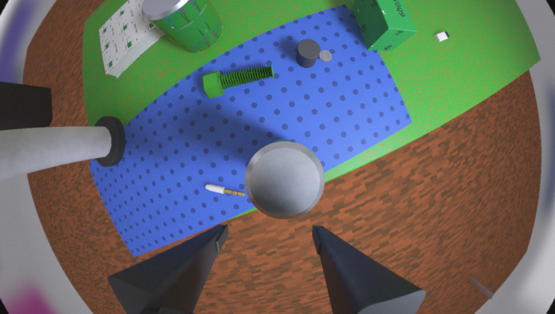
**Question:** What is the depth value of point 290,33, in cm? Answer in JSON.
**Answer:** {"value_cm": 23.6}

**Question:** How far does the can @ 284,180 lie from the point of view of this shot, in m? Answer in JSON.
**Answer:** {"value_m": 0.121}

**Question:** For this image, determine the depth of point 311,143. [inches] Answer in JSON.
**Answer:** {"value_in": 9.9}

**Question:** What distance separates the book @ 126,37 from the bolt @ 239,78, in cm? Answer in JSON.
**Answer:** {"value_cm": 23.3}

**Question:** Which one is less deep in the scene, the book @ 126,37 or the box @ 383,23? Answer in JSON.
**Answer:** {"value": "box"}

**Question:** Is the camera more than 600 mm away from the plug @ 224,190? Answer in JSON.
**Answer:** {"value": false}

